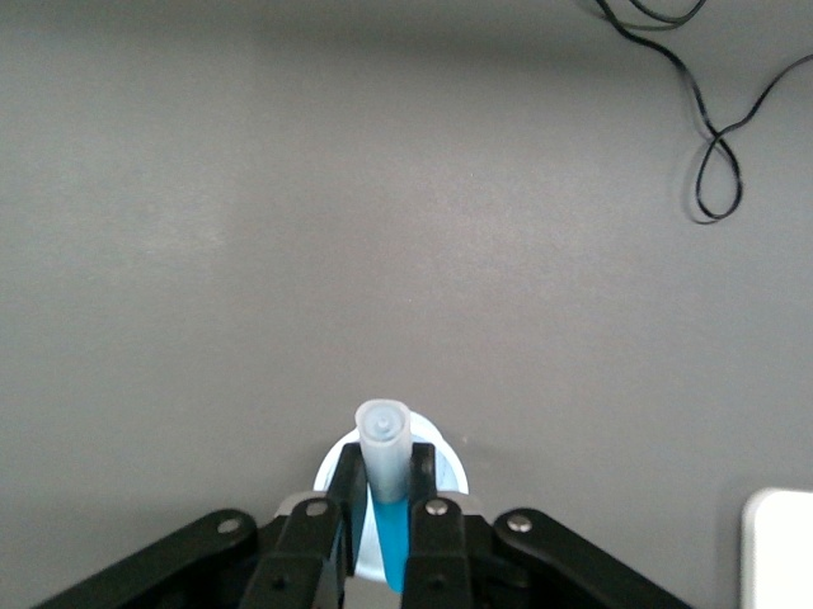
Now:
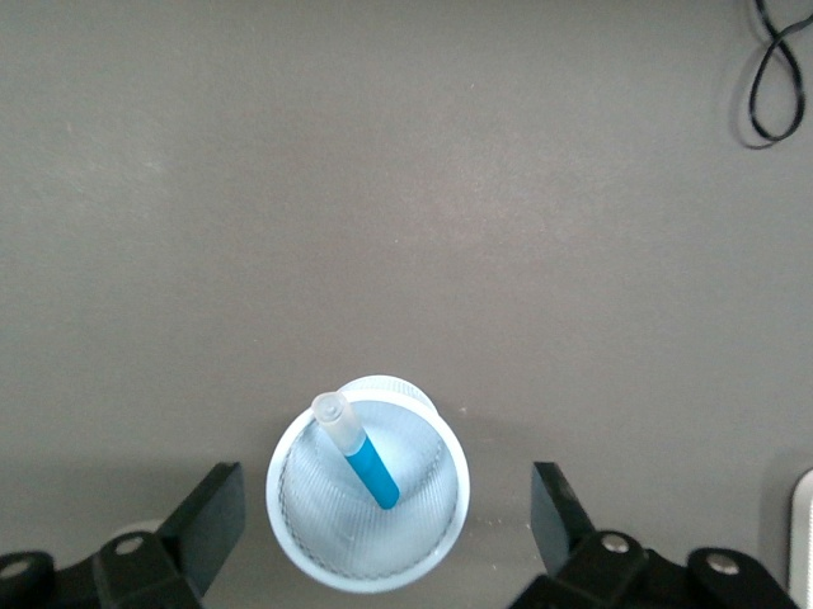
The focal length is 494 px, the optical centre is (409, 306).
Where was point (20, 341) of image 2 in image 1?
[107, 380]
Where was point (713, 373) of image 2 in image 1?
[673, 410]
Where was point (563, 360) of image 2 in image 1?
[547, 399]
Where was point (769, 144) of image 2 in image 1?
[714, 220]
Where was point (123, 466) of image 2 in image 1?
[186, 484]
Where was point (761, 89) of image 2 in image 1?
[705, 176]
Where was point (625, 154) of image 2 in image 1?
[596, 229]
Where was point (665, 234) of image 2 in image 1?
[630, 294]
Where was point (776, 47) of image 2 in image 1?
[717, 143]
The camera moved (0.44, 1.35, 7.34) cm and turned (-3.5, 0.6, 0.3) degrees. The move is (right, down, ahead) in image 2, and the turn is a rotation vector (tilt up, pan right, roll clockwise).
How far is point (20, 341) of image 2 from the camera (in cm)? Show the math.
Match in image 1: (107, 380)
Lens distortion: small
With the camera's turn undone = (107, 380) rotated by (3.5, -0.6, -0.3) degrees = (102, 351)
Parallax in x = 102 - 20 = 82 px
Pixels from centre = 102 - 409 = -307 px
Depth = (focal length · move right - pixels from centre · move ahead) / parallax = (494 · 0.44 - (-307) · 7.34) / 82 = (217.36 - (-2253.38)) / 82 = 2470.74 / 82 = 30.1 cm
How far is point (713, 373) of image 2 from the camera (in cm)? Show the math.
Match in image 1: (673, 410)
Lens distortion: small
With the camera's turn undone = (673, 410) rotated by (3.5, -0.6, -0.3) degrees = (664, 377)
Parallax in x = 664 - 713 = -49 px
Pixels from centre = 664 - 409 = 255 px
Depth = (focal length · move right - pixels from centre · move ahead) / parallax = (494 · 0.44 - 255 · 7.34) / (-49) = (217.36 - 1871.7) / (-49) = -1654.34 / (-49) = 33.8 cm
